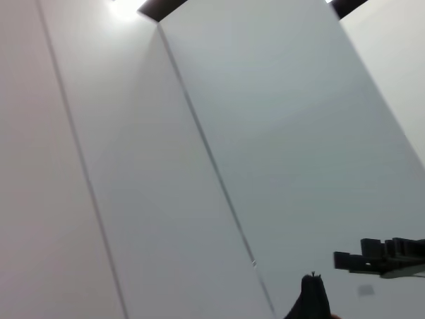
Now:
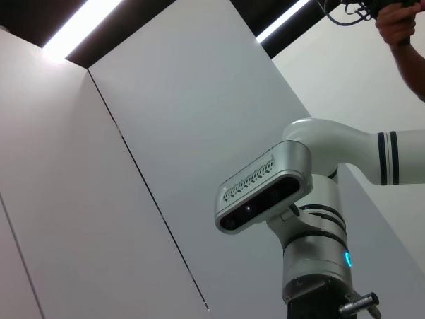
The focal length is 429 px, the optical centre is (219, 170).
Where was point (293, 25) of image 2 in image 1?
out of view
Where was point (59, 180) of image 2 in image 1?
[126, 129]
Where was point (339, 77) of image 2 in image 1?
[413, 41]
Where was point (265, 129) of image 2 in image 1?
[324, 93]
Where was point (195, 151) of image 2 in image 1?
[252, 110]
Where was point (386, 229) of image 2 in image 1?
out of view
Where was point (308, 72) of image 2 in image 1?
[381, 34]
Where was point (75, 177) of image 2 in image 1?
[140, 128]
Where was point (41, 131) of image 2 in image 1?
[112, 84]
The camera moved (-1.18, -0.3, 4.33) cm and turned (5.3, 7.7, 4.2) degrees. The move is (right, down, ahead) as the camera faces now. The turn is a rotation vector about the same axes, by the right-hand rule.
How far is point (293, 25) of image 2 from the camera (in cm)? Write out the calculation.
Match in image 1: out of view, so can't triangulate
Depth by eye ≈ 387.0 cm
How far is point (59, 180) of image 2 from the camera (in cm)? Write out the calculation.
Match in image 1: (126, 129)
Lens distortion: small
Corrected for the turn = (126, 129) rotated by (-5.3, -7.7, -4.2) degrees = (63, 177)
Parallax in x = 63 - 59 = 4 px, too small to triangulate
Depth by eye ≈ 77.5 cm
